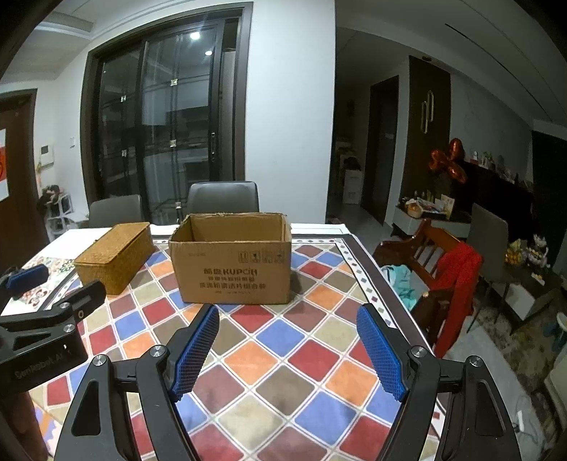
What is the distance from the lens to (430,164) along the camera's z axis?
6.987ft

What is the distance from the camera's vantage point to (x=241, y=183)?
1100mm

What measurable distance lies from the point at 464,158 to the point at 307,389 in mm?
3088

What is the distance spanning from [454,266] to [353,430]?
0.61 m

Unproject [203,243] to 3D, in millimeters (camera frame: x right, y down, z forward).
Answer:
(-140, 22, 374)

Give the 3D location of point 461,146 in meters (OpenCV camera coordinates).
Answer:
(2.184, -1.085, 1.964)

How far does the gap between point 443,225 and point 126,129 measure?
3341 millimetres

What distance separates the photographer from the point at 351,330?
37.9 centimetres

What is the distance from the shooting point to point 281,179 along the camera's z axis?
153.6 cm

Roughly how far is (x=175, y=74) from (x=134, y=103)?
0.44 m

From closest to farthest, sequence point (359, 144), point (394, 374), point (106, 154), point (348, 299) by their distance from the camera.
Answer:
1. point (394, 374)
2. point (348, 299)
3. point (106, 154)
4. point (359, 144)

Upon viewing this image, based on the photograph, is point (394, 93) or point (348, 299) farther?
point (394, 93)

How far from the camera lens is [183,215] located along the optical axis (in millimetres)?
1730

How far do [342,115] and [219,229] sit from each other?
4.06m

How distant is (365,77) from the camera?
9.435ft

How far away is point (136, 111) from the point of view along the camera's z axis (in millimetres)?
1331

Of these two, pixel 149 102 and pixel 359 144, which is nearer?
pixel 149 102

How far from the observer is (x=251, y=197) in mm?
1096

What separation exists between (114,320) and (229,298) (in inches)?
10.94

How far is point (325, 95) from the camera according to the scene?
4.289 feet

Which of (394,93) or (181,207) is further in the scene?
(394,93)

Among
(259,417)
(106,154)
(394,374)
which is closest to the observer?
(394,374)

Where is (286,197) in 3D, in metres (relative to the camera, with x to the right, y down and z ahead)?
(0.019, -0.239, 1.589)
